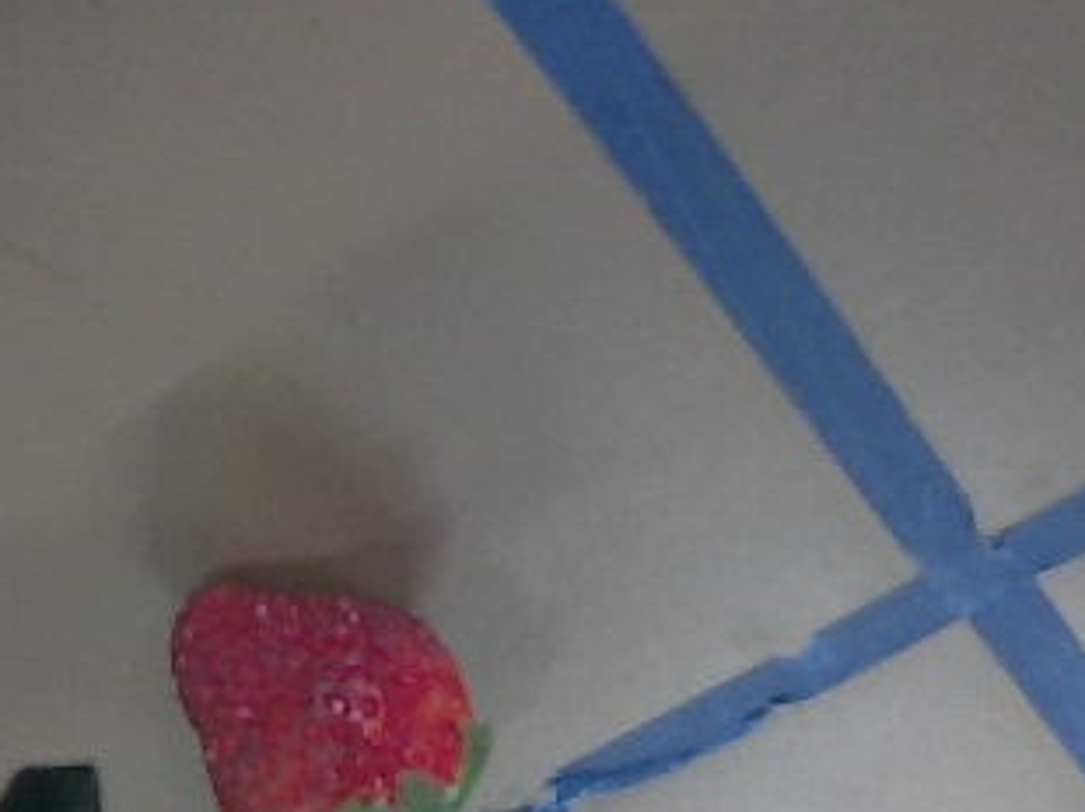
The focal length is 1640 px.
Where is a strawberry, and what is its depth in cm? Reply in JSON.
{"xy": [330, 708], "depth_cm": 17.8}
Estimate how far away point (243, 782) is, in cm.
18.0
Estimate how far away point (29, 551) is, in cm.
19.1
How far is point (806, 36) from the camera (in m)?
0.161
